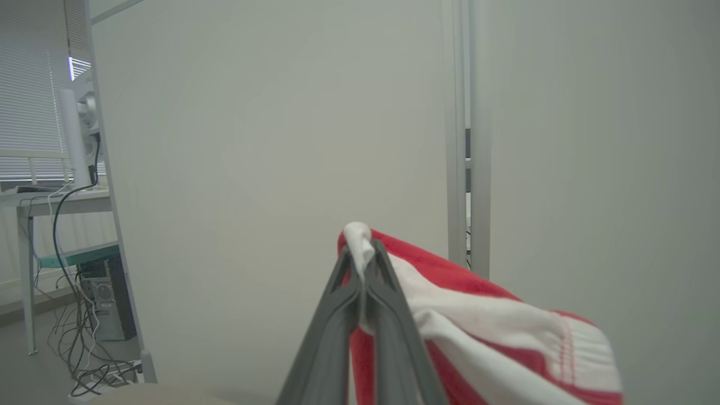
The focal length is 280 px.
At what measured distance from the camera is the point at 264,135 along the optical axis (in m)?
0.616

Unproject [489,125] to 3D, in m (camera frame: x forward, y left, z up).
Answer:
(0.480, -0.229, 0.174)

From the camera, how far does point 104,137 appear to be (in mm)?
760

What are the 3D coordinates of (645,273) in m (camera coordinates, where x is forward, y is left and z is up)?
(0.421, -0.456, -0.077)

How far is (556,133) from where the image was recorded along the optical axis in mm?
445

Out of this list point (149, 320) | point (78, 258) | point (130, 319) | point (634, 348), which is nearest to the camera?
point (634, 348)

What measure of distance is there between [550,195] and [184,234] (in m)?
0.831

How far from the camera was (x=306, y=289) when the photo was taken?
0.635 m

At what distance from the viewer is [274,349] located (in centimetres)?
68.4

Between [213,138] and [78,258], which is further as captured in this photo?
[78,258]

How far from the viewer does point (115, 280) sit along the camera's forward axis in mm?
1240

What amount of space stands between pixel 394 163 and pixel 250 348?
58.5 centimetres

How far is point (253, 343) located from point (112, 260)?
1.017m

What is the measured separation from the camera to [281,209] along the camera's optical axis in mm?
629

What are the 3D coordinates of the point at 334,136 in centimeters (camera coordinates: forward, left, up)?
(57.0, 5.1, 18.3)

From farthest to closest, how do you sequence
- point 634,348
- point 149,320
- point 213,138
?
point 149,320, point 213,138, point 634,348

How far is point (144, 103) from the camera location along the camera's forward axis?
0.697 meters

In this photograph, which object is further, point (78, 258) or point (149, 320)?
point (78, 258)

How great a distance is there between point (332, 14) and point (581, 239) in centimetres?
60.7

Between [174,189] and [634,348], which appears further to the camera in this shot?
[174,189]

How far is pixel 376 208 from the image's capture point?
0.563m

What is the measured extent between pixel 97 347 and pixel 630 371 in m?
1.866

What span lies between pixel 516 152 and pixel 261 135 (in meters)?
0.516
